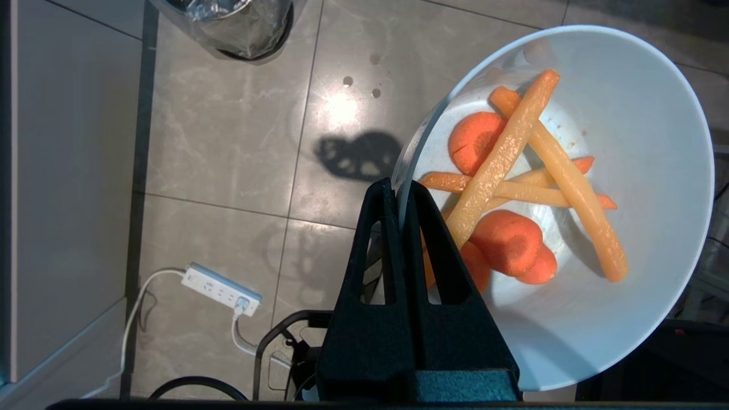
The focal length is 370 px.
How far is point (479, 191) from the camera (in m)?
0.134
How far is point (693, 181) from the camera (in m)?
0.131
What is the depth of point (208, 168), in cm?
94.0
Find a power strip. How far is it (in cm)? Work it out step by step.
Position in the image: (203, 281)
Edges: (185, 272), (258, 307)
Span in pixels = sqrt((258 - 185)**2 + (307 - 272)**2) = 81 px
Actual span ~ 21.0 cm
Distance = focal length * actual span / span in pixels = 370 * 21.0 / 81 = 95.9 cm
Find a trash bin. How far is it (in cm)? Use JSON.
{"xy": [239, 26], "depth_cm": 64.6}
